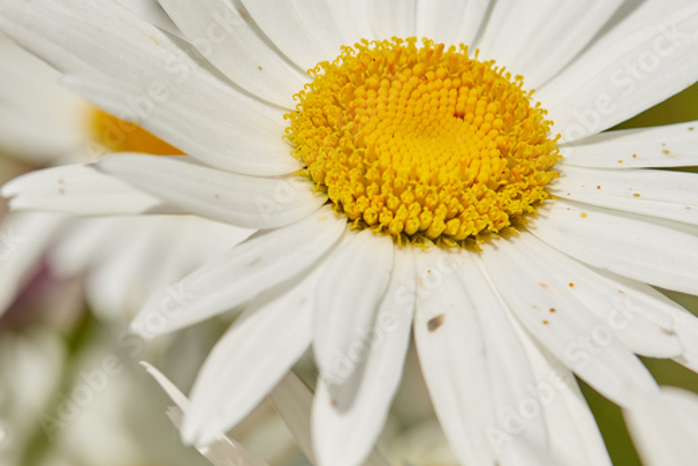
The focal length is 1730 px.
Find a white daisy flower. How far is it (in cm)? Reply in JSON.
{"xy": [439, 113], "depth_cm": 14.4}
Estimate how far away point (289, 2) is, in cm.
14.3
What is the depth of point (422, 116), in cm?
14.3
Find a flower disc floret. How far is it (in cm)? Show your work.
Pixel: (422, 140)
Opposite edges: (296, 108), (554, 175)
Size in pixels = √((554 - 296)² + (175 - 108)²) = 267 px
Physical size ≈ 2.2 cm
Distance from the camera = focal length · physical size / size in pixels = 1730 · 2.2 / 267 = 14.3 cm
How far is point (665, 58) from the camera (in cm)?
14.5
